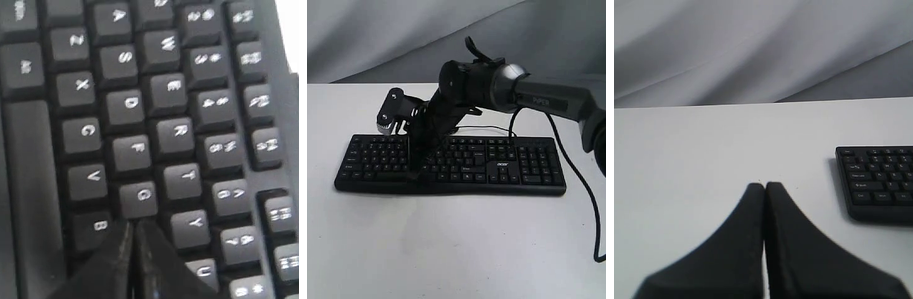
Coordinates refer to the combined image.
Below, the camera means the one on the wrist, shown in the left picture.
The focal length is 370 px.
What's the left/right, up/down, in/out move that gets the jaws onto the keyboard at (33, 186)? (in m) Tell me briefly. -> The move is 0.038 metres left, 0.016 metres up and 0.029 metres forward.
